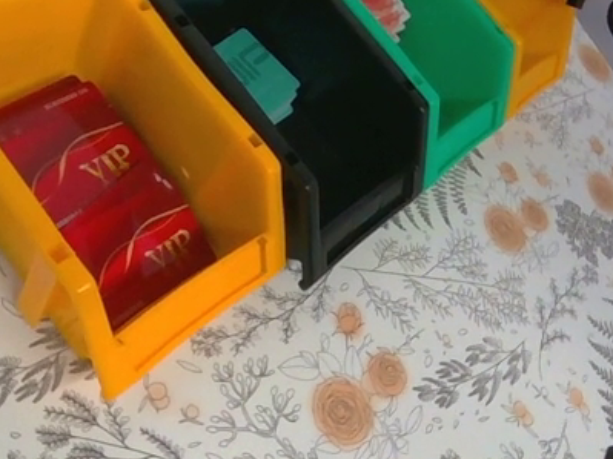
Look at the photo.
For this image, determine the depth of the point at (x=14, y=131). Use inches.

12.9 inches

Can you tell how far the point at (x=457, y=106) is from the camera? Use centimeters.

51.3 centimeters

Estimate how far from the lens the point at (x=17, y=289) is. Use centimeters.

31.3 centimeters

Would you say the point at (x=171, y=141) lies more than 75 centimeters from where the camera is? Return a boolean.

false

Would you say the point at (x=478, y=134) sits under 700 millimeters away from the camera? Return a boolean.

true

